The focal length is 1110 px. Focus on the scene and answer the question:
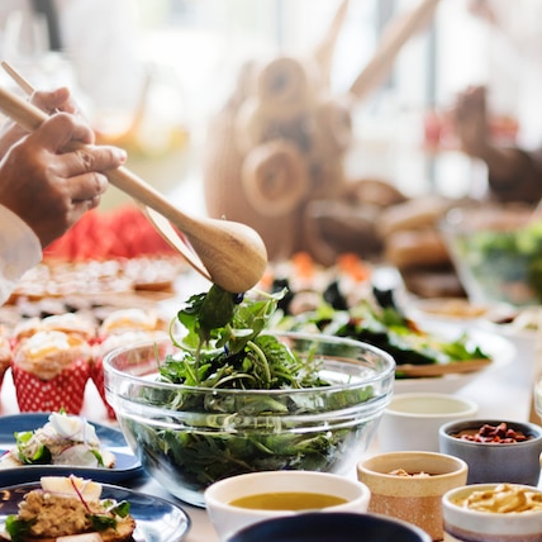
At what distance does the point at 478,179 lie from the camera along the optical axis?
613cm

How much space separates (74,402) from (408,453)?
2.15 feet

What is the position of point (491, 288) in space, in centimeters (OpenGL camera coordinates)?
(54, -4, -271)

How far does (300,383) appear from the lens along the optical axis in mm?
1417

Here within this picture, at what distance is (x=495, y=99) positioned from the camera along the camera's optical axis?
25.0 ft

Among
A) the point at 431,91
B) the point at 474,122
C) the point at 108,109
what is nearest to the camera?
the point at 474,122

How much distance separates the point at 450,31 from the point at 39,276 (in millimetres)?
6025

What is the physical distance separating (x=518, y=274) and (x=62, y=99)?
151 centimetres

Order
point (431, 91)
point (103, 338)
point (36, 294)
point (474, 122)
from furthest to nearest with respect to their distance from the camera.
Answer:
point (431, 91) → point (474, 122) → point (36, 294) → point (103, 338)

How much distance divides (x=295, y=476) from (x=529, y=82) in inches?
243

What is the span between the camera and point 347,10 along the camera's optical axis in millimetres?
2973

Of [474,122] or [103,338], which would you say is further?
[474,122]

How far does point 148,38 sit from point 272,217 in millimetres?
4473

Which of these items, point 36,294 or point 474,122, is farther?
point 474,122

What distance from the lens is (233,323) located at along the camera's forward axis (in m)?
1.42

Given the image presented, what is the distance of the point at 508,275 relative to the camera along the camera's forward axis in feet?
8.73

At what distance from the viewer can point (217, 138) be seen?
302 cm

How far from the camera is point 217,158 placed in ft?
9.83

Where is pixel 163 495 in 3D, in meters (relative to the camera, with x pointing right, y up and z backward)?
(-0.14, -0.29, -1.42)

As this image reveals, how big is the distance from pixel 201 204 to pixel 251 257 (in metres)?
1.82

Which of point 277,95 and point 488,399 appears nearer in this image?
point 488,399

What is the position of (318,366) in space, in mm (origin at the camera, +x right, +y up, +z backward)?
(65, -130, -1503)

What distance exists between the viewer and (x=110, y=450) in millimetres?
1538
